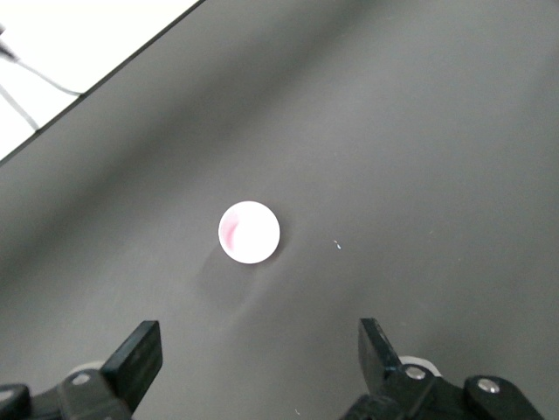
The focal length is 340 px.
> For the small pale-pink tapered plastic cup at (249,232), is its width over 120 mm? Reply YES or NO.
NO
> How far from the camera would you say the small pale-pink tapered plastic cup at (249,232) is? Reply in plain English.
The distance from the camera to the small pale-pink tapered plastic cup at (249,232) is 45.4 cm.
